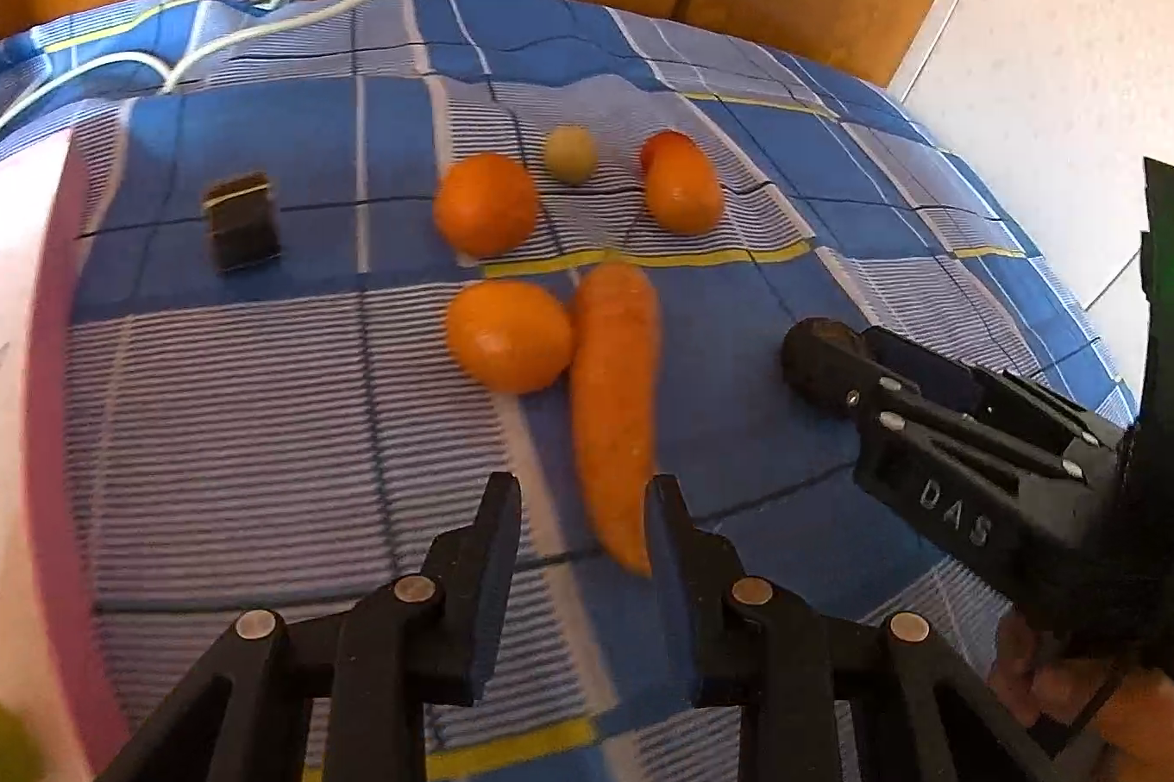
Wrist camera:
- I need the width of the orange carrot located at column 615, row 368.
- ~2.3 cm
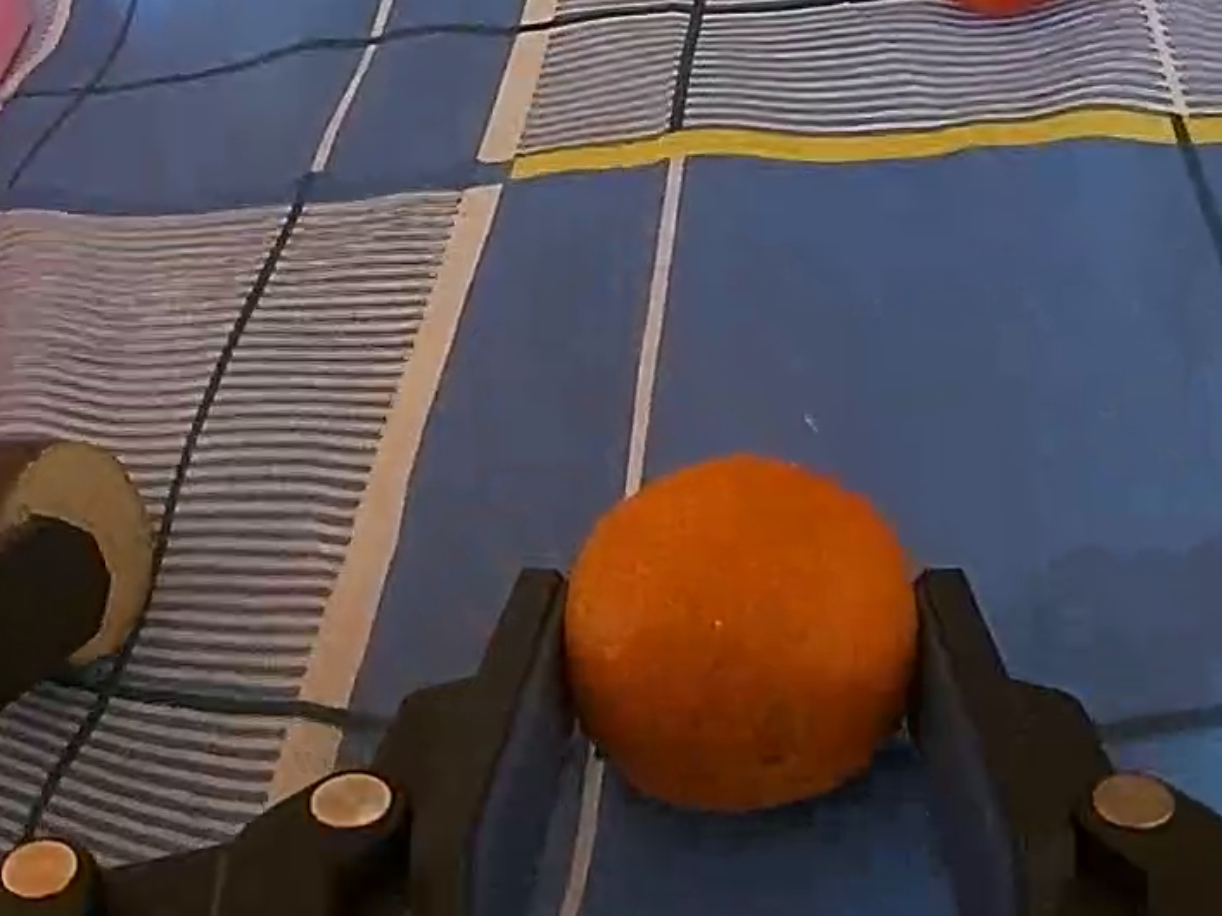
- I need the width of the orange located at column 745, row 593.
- ~3.6 cm
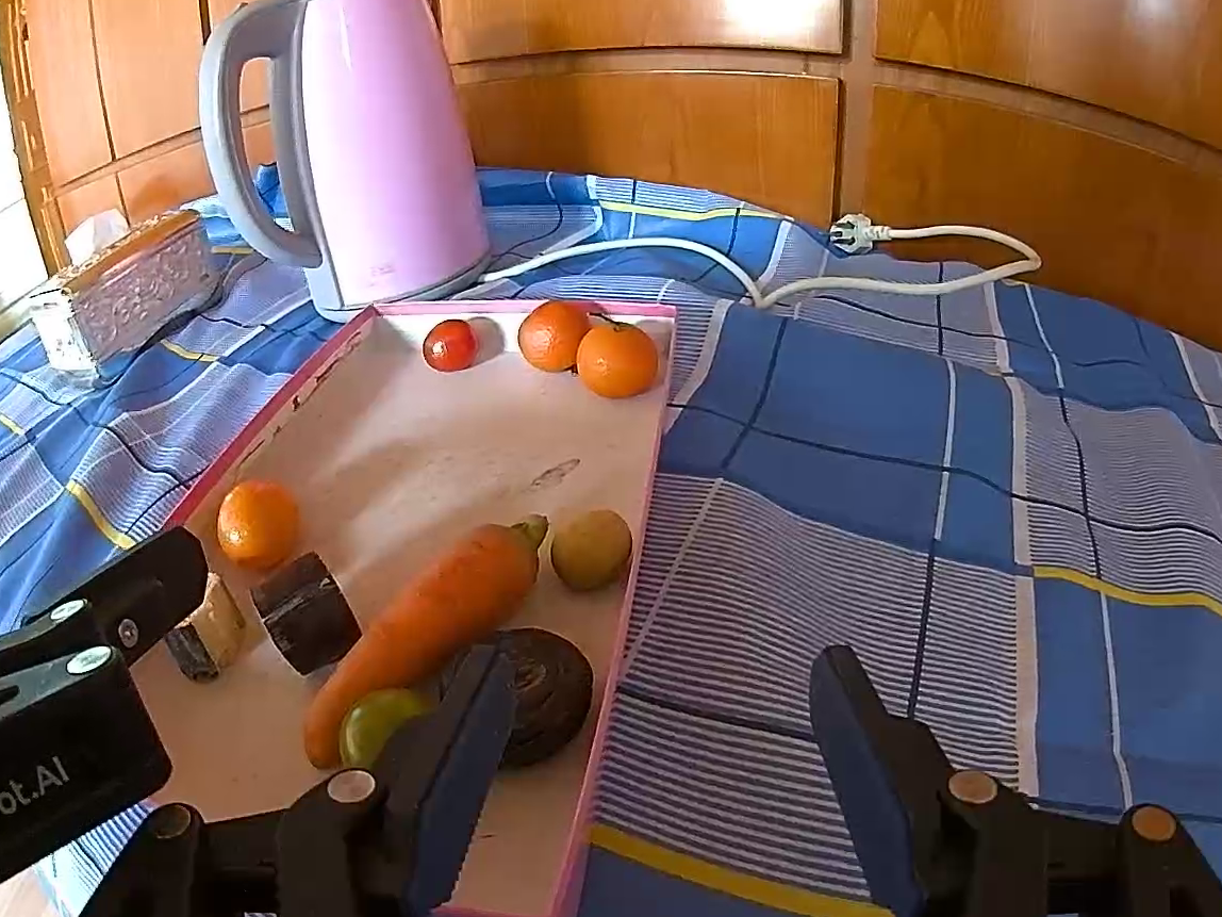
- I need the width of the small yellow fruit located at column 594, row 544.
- ~2.9 cm
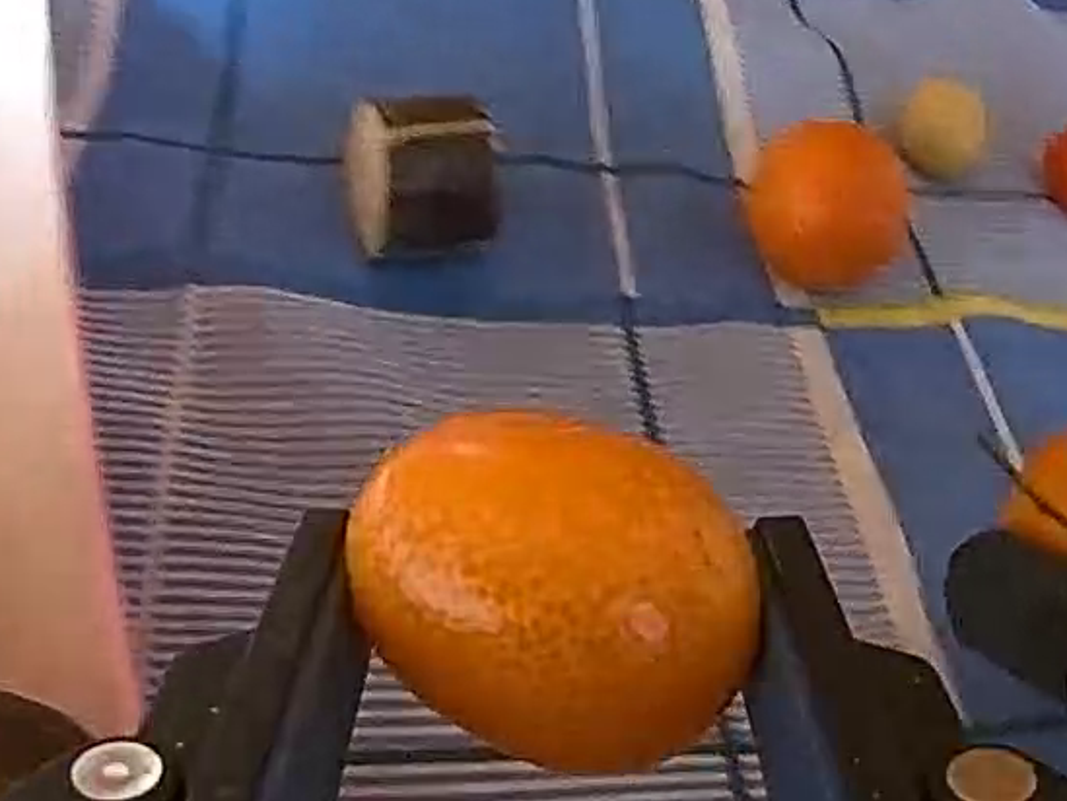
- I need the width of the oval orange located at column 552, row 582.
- ~3.9 cm
